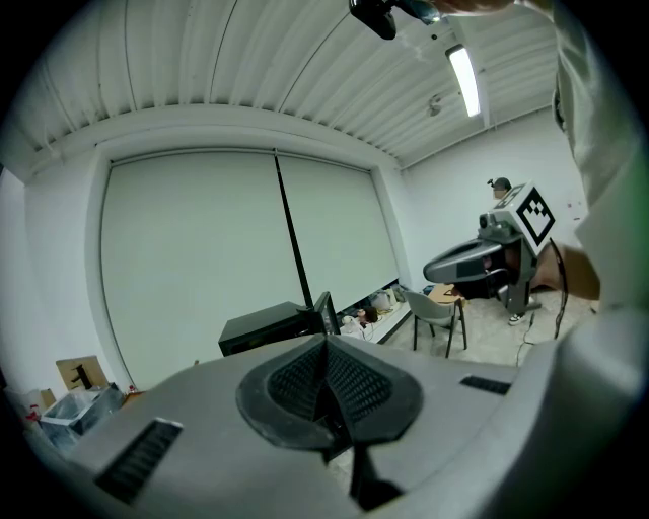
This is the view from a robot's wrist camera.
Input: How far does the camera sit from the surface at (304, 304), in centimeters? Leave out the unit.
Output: 154.7
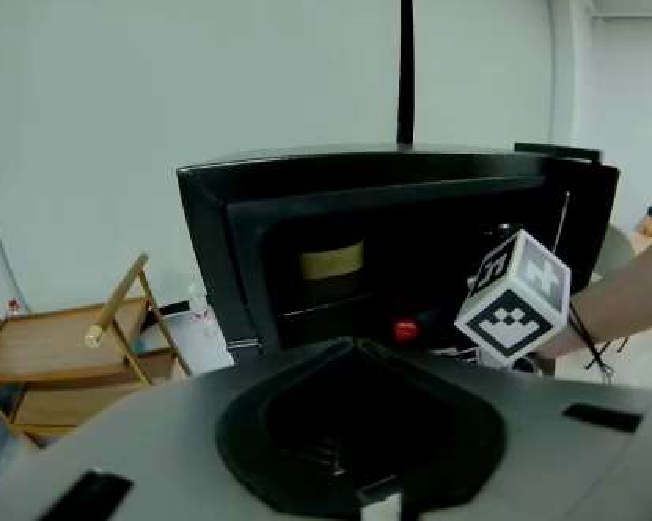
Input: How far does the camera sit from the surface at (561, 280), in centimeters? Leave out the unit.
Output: 14.5
